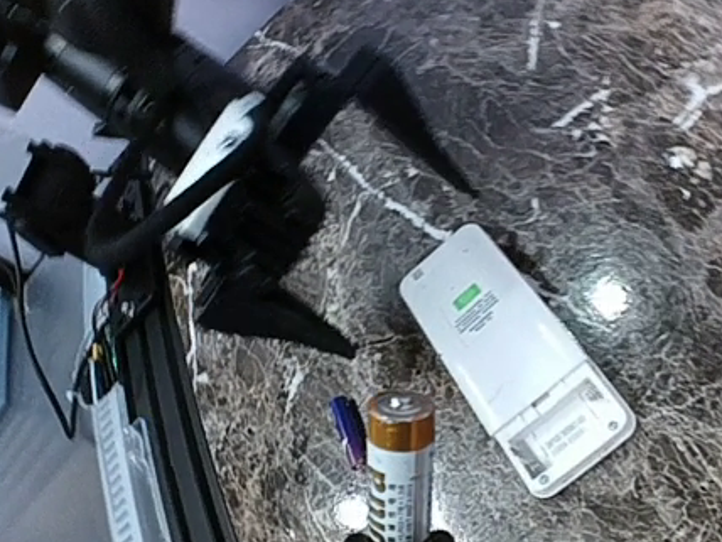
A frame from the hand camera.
Q1. For this photo, is the point at 280,117 or the point at 120,510 closer to the camera? Use a full sentence.
A1. Of the two, the point at 280,117 and the point at 120,510, the one nearest the camera is the point at 280,117.

Q2. Say whether the point at 469,311 is located less than 0.1 metres from the camera that shot this. True or false?
A2. false

Q3. Report the depth value at the point at 112,78. Use a full sentence.
A3. Seen from the camera, the point at 112,78 lies at a depth of 0.223 metres.

Q4. From the camera's point of view, which is nearer: the point at 540,458 or the point at 545,105? Use a full sentence.
A4. Comparing the point at 540,458 and the point at 545,105, the smaller distance from the camera belongs to the point at 540,458.

Q5. Need depth of the point at 486,232 from the camera. Use a full sentence.
A5. The point at 486,232 lies at roughly 0.309 metres from the camera.

